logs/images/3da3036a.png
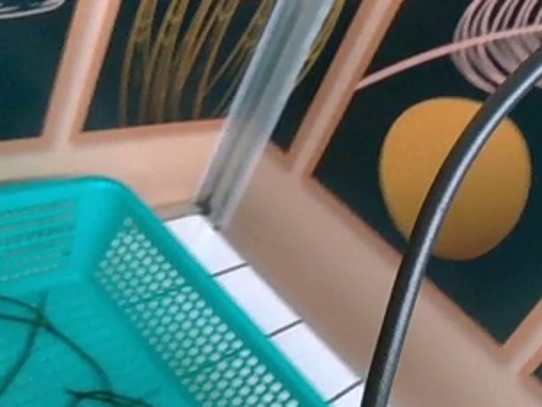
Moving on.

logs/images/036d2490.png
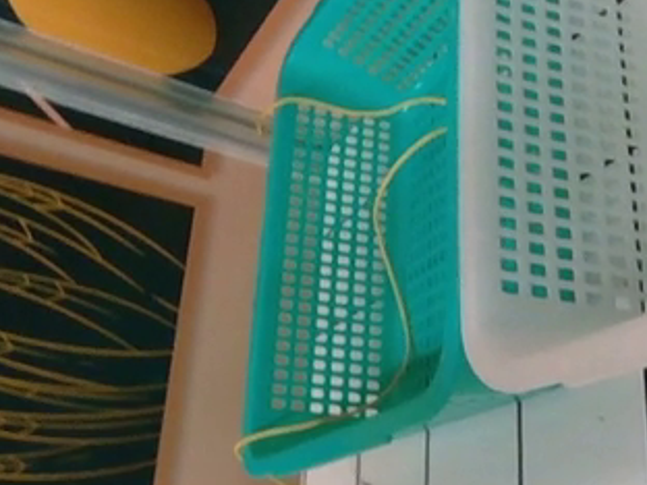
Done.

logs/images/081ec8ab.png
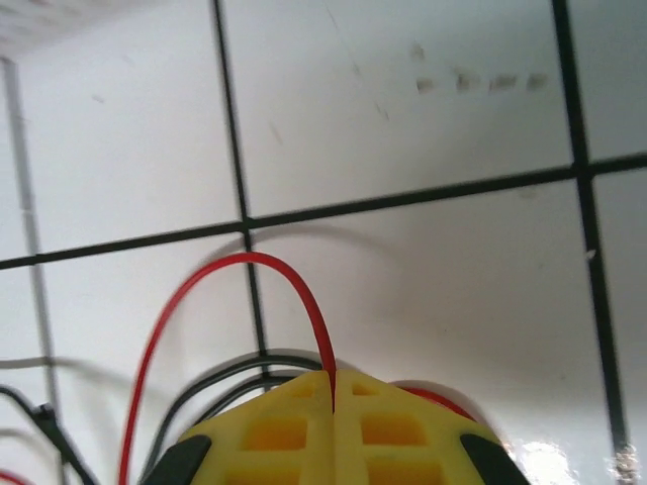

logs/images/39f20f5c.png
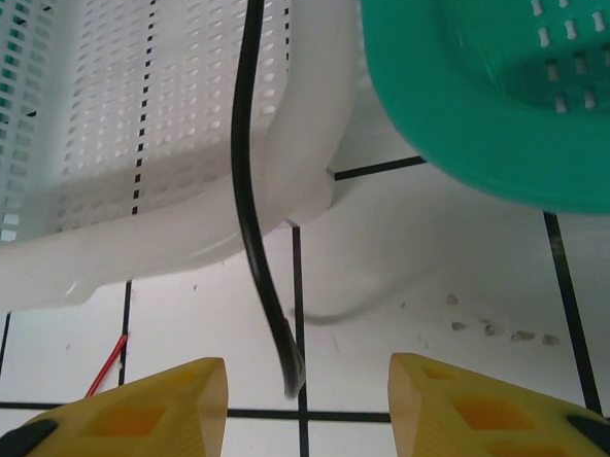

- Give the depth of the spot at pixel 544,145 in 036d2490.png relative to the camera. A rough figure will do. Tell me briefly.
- The spot at pixel 544,145 in 036d2490.png sits 39cm from the camera.
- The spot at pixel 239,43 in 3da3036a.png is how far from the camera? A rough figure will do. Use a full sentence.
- The distance from the camera to the spot at pixel 239,43 in 3da3036a.png is 82cm.
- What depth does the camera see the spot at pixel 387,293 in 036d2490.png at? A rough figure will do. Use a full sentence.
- The distance between the lens and the spot at pixel 387,293 in 036d2490.png is 63cm.
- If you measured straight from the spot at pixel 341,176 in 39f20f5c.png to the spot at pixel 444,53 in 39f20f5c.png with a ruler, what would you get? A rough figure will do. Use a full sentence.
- Taking depth into account, the spot at pixel 341,176 in 39f20f5c.png and the spot at pixel 444,53 in 39f20f5c.png are 12cm apart.
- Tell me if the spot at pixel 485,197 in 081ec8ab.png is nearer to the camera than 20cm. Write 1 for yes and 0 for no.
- 1
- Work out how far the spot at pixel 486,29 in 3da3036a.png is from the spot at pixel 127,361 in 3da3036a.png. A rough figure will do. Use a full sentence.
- Taking depth into account, the spot at pixel 486,29 in 3da3036a.png and the spot at pixel 127,361 in 3da3036a.png are 48cm apart.
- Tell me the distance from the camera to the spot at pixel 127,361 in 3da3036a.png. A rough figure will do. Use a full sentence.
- The camera is separated from the spot at pixel 127,361 in 3da3036a.png by 67cm.
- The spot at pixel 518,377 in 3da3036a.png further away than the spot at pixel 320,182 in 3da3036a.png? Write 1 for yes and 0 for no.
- 0
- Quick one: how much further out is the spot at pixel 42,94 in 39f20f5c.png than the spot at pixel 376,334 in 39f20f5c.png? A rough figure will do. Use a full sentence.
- The depth offset of the spot at pixel 42,94 in 39f20f5c.png relative to the spot at pixel 376,334 in 39f20f5c.png is 11cm.
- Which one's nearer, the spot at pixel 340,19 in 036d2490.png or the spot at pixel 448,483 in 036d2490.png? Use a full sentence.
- The nearer to the camera, of the spot at pixel 340,19 in 036d2490.png and the spot at pixel 448,483 in 036d2490.png, is the spot at pixel 448,483 in 036d2490.png.
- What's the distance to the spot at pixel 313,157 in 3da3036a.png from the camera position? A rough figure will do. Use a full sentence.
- The depth at the spot at pixel 313,157 in 3da3036a.png is 86cm.
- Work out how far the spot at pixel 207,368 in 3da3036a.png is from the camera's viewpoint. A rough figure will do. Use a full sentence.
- From where the picture was taken, the spot at pixel 207,368 in 3da3036a.png is about 65cm away.
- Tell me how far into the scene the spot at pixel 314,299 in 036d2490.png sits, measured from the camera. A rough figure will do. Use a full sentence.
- From where the picture was taken, the spot at pixel 314,299 in 036d2490.png is about 61cm away.
